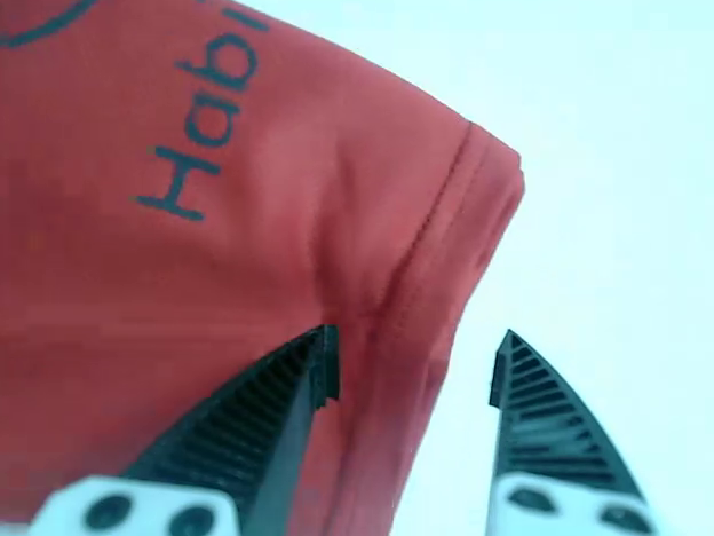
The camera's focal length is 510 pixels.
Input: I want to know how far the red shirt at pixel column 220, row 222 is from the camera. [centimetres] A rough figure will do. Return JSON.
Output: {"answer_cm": 14}
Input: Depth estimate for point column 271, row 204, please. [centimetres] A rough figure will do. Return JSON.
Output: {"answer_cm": 14}
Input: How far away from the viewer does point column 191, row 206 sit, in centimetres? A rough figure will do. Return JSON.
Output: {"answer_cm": 14}
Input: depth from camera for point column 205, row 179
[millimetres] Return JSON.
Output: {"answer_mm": 139}
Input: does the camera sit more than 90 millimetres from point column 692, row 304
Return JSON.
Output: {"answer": true}
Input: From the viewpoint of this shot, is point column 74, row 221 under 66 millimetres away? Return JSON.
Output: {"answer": false}
